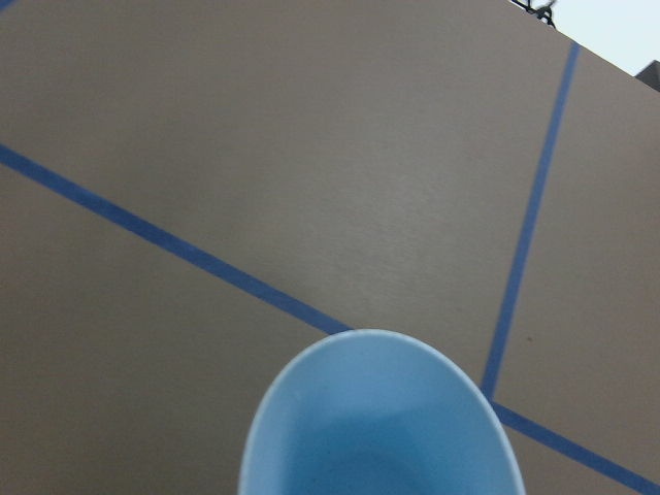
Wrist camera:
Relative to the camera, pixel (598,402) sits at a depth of thirty-one centimetres.
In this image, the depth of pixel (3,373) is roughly twenty-three centimetres.
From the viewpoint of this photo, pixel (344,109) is thirty-six centimetres away.
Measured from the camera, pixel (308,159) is thirty-three centimetres away.
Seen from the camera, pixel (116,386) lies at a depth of twenty-four centimetres.
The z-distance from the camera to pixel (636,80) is forty-eight centimetres.
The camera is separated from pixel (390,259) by thirty-two centimetres.
